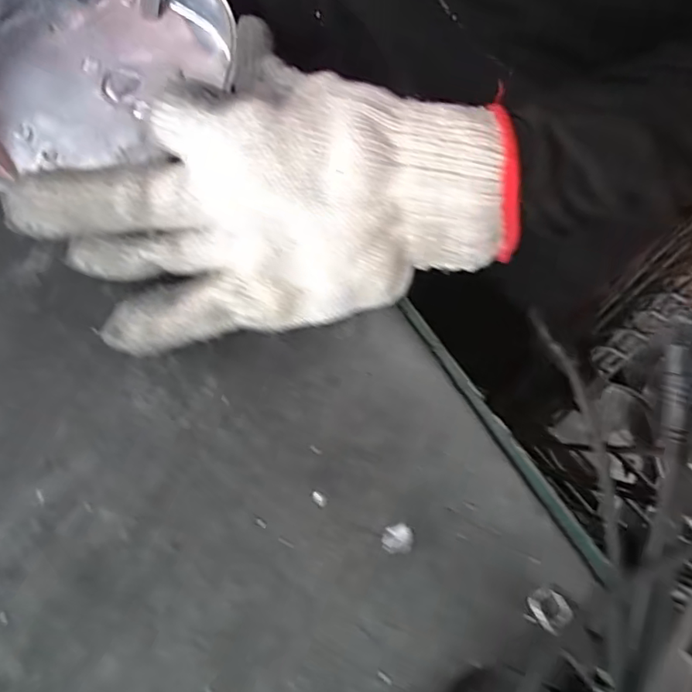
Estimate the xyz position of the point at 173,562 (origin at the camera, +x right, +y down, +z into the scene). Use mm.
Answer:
(-66, 82, 245)

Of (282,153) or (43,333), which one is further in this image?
(43,333)

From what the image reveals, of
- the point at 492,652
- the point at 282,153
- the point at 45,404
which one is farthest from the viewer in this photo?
the point at 45,404

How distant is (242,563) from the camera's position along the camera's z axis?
24.0 centimetres

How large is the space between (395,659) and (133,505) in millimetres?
118

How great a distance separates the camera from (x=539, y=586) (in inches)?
8.92

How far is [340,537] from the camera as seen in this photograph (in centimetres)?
23.9

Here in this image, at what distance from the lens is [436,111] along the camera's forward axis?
213 millimetres

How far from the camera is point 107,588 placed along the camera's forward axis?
0.246m

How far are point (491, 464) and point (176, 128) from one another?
0.588 ft

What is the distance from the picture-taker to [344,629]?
0.232m

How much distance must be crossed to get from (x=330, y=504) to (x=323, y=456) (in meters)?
0.018

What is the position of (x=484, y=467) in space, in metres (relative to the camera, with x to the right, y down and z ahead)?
(0.057, 0.047, 0.238)

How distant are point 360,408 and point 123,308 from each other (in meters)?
0.109

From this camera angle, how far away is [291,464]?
0.806 feet

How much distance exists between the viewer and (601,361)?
1.622ft

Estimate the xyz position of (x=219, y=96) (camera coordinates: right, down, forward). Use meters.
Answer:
(-0.046, -0.092, 0.207)

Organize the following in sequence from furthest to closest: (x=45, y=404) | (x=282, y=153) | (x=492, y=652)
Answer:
(x=45, y=404), (x=492, y=652), (x=282, y=153)

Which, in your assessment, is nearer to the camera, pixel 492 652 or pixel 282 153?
pixel 282 153

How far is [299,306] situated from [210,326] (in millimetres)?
37

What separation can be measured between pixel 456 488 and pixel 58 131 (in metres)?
0.244

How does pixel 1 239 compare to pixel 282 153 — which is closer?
pixel 282 153

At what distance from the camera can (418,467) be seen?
0.240 m
